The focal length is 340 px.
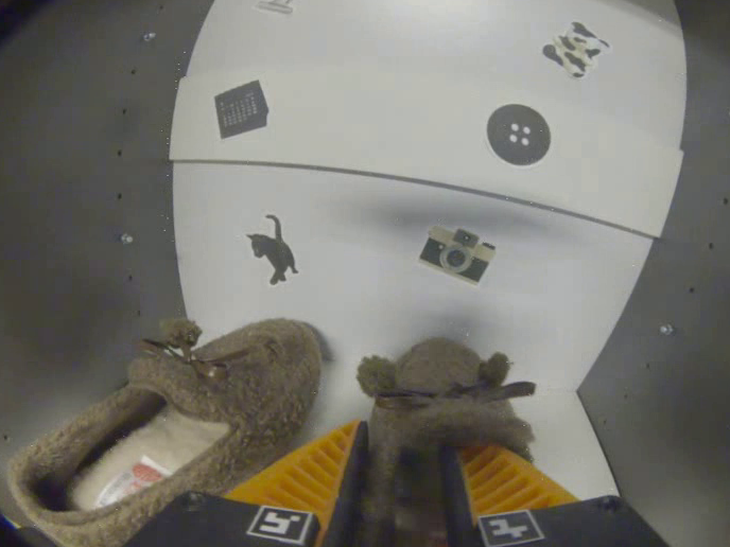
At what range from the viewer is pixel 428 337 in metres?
0.219

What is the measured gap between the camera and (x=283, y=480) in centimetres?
9.3

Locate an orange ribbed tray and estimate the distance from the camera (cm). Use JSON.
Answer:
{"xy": [298, 476], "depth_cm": 9.8}

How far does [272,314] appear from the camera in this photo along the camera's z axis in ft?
0.800

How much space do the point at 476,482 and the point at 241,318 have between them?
0.216m

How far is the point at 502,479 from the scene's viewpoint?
0.088 metres

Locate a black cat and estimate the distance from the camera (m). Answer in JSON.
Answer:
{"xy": [275, 250], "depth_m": 0.216}

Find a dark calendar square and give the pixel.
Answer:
[240, 108]

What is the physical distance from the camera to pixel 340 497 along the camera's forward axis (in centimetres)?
8.6

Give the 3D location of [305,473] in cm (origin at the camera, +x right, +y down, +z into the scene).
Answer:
(-2.4, 7.9, 9.9)

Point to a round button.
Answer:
(518, 135)

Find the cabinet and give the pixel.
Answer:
[34, 223]

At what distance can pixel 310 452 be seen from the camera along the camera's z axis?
114mm

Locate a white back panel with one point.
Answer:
[396, 252]

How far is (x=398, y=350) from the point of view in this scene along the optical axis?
0.234 meters

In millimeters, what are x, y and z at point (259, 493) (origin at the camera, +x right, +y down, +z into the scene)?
(-37, 80, 84)

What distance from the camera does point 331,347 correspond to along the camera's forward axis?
0.245 m
